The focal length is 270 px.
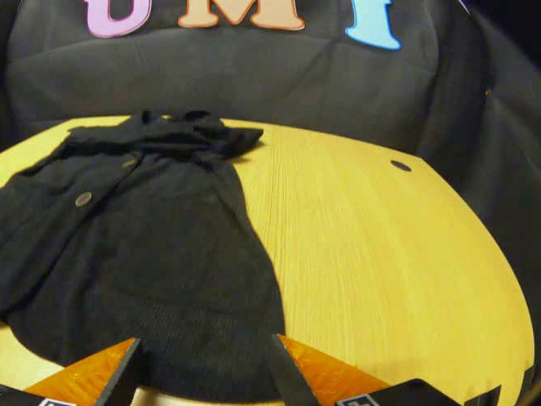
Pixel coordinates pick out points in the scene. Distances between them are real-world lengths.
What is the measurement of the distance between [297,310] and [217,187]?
189 millimetres

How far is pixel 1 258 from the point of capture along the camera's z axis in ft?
0.491

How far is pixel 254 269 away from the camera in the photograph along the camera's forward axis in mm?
205

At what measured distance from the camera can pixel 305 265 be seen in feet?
0.748

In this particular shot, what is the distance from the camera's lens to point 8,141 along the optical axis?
28.59 inches

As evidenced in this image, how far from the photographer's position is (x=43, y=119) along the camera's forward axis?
733 millimetres

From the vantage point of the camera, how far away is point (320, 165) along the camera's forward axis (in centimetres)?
47.2

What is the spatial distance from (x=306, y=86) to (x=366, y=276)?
696 mm

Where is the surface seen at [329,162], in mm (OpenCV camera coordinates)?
(113, -87, 498)

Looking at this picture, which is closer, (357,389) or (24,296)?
(357,389)

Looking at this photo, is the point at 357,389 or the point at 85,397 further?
the point at 357,389

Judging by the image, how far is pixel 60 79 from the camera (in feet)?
2.150

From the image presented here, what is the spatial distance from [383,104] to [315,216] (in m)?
0.683

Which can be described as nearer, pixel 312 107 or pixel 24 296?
pixel 24 296

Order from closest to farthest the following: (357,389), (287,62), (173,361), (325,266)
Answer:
(357,389) → (173,361) → (325,266) → (287,62)

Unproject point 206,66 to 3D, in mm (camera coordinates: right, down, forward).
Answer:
(-151, -472, 701)

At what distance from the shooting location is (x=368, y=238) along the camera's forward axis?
0.290 meters

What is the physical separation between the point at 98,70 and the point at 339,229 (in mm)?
903

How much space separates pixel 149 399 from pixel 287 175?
35.8 cm

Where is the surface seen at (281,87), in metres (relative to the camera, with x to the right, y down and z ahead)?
(0.056, -0.394, 0.746)

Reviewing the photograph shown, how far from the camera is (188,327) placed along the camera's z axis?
0.480 feet

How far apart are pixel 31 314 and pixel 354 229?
327 mm

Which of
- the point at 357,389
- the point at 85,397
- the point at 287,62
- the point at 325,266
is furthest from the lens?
the point at 287,62
